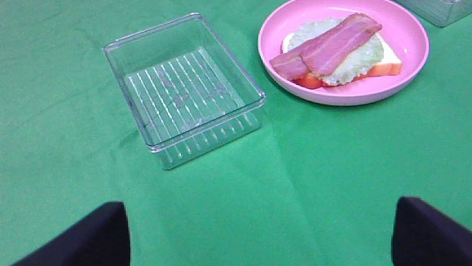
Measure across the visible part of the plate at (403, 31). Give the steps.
True span ≈ 20.7 cm
Opposite edges: (258, 47), (428, 47)
Apparent span = 428 - 258 = 170 px
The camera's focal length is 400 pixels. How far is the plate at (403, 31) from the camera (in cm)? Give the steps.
Depth = focal length × true span / apparent span = 400 × 20.7 / 170 = 48.7 cm
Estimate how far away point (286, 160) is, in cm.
43.4
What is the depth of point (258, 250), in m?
0.370
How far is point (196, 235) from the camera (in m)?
0.384
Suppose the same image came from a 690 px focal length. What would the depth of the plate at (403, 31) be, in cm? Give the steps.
Depth = focal length × true span / apparent span = 690 × 20.7 / 170 = 84.0 cm
